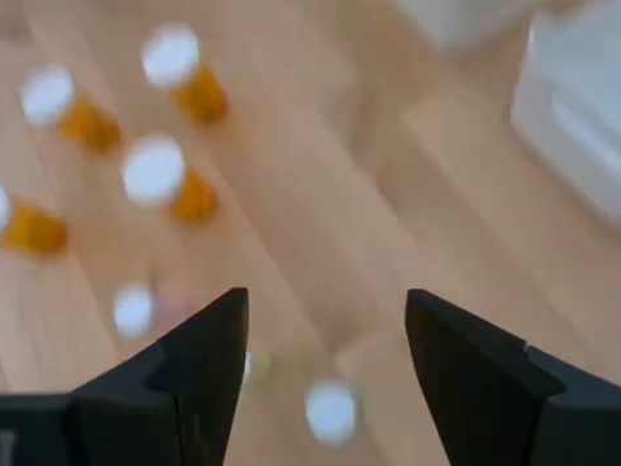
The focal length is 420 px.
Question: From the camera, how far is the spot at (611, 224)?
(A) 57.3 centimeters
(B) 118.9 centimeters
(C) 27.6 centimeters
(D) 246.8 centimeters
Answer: C

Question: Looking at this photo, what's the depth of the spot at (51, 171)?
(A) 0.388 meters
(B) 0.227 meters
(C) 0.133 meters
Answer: A

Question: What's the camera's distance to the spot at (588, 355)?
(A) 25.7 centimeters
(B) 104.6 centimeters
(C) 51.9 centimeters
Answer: A

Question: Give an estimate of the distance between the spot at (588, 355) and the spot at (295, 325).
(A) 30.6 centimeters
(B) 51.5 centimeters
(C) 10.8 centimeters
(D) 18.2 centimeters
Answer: D

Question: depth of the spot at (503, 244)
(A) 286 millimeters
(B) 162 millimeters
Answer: A

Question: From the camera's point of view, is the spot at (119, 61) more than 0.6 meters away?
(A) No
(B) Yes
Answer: A

